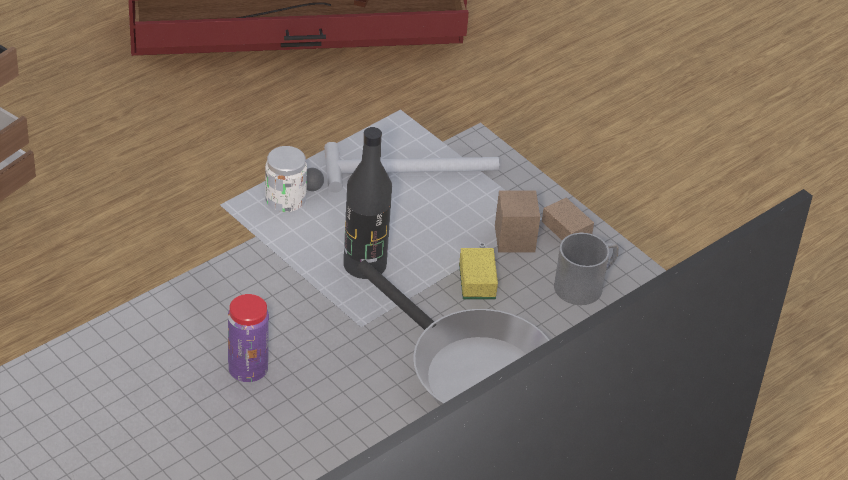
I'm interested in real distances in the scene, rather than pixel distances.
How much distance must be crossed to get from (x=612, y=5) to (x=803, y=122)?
0.654 meters

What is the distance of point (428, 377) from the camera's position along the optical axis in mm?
3203

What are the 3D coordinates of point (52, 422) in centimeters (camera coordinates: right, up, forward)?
(-59.2, -29.1, 308.7)

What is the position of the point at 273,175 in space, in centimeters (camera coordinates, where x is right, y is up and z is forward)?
(-26.5, 11.4, 341.7)

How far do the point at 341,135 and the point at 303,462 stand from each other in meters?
1.889

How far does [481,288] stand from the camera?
10.911 feet

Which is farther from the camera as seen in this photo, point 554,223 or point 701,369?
point 554,223

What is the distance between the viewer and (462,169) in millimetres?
3571

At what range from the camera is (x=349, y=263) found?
3.355 metres

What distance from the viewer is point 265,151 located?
478.5 cm

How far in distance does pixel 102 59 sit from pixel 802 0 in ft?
6.335

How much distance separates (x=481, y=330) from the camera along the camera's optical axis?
3.274 meters

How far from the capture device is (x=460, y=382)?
10.496 ft

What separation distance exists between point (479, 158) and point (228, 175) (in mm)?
1275

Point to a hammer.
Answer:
(402, 165)

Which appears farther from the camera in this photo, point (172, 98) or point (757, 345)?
point (172, 98)

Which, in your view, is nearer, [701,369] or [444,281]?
[701,369]

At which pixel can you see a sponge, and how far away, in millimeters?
(478,274), 3332 millimeters

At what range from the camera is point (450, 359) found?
3.235 meters
